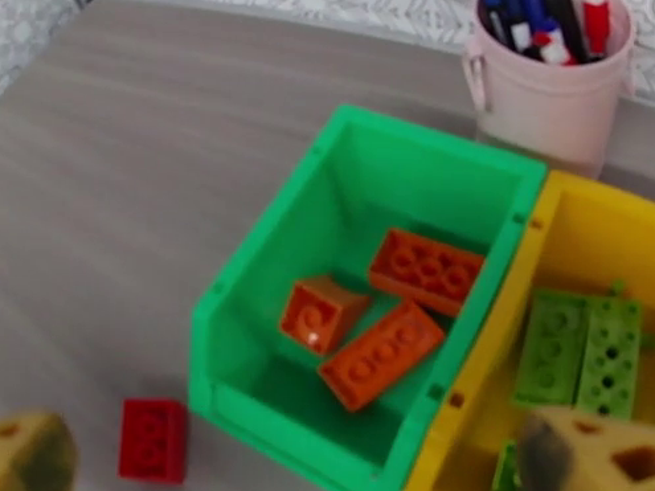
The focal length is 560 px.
**If you slide a card upward over the picture from the bottom, which of the orange lego located at (359, 375) or the red lego located at (152, 453) disappears sooner?
a: the orange lego
b: the red lego**
b

**Is it accurate to tell a viewer of this photo that the orange lego located at (359, 375) sits on the right side of the red lego located at (152, 453)?
a: yes
b: no**
a

**If the orange lego located at (359, 375) were mistakenly moved to exactly where the red lego located at (152, 453) is, would it shift to the left or right?
a: left
b: right**
a

